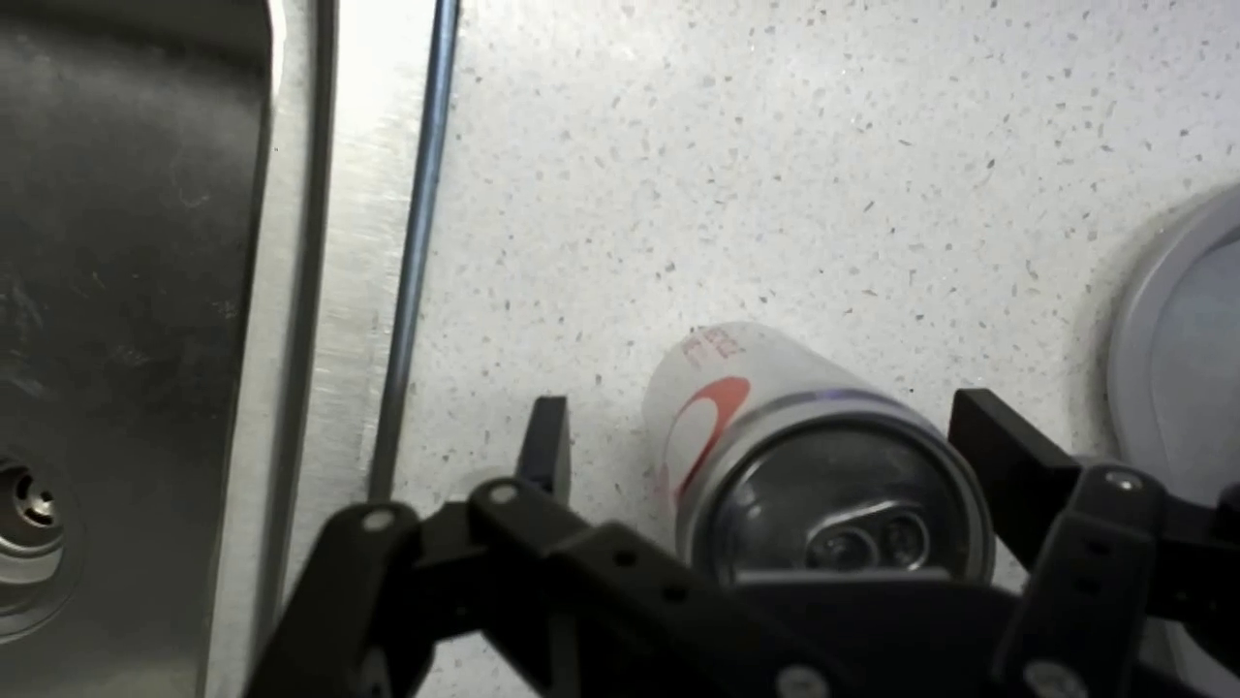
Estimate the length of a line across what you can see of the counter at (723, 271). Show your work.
Physical span ≈ 22.0 cm
Edge pixels: (428, 271), (1121, 271)
Span in pixels = 1121 - 428 = 693 px
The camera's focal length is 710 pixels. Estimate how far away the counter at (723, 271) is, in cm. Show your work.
Depth = focal length · physical span / span in pixels = 710 · 22.0 / 693 = 22.5 cm
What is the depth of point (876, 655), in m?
0.080
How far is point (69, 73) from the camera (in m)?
0.319
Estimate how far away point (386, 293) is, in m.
0.213
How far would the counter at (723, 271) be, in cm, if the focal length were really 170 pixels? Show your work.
Depth = focal length · physical span / span in pixels = 170 · 22.0 / 693 = 5.4 cm
